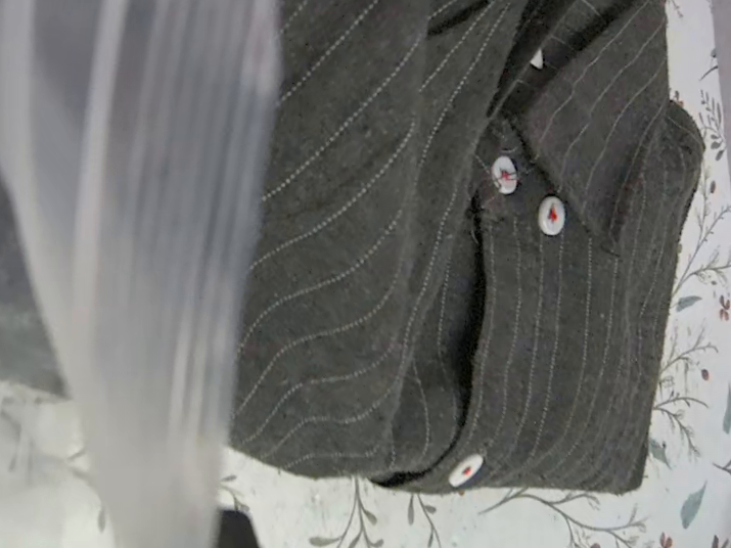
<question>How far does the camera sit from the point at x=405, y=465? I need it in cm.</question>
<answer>The depth is 22.8 cm.</answer>
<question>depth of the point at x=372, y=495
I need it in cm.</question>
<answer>Close to 25.0 cm.</answer>
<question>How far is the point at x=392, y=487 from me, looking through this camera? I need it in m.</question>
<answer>0.247 m or so.</answer>
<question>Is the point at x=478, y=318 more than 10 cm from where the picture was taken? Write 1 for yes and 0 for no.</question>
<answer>1</answer>
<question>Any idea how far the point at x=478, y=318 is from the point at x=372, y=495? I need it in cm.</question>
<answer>Best guess: 6.6 cm.</answer>
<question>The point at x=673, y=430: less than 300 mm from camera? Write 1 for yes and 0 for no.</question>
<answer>0</answer>
